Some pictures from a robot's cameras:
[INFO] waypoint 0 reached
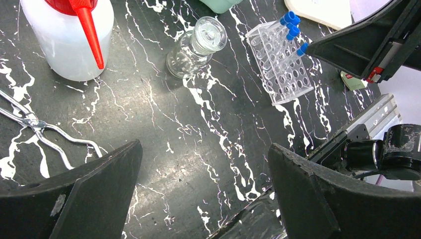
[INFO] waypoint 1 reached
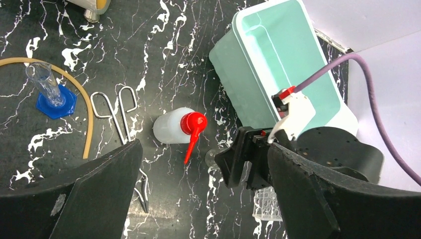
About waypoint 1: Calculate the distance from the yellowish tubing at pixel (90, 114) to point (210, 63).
around 28.0 cm
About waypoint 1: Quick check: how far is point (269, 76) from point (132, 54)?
around 35.6 cm
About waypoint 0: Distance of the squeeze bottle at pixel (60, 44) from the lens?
around 16.1 cm
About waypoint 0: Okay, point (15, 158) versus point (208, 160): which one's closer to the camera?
point (15, 158)
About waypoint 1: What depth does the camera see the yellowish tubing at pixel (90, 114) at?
around 36.7 cm
